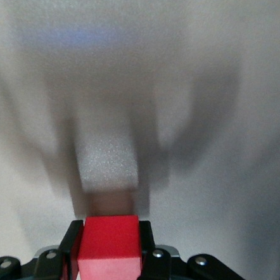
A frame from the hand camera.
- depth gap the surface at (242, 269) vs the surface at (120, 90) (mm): 81
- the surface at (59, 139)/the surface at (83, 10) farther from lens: surface at (59, 139)
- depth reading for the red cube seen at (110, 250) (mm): 131
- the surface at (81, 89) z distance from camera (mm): 126
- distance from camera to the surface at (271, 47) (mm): 128
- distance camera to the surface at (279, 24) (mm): 124
